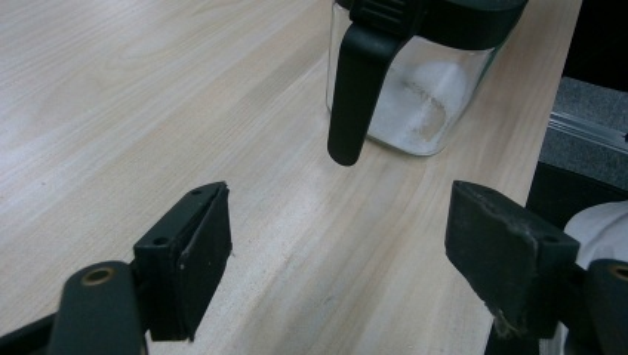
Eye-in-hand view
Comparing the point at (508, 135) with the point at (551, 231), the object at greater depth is the point at (508, 135).
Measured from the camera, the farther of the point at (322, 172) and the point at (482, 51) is the point at (322, 172).
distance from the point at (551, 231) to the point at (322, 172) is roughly 10.9 cm
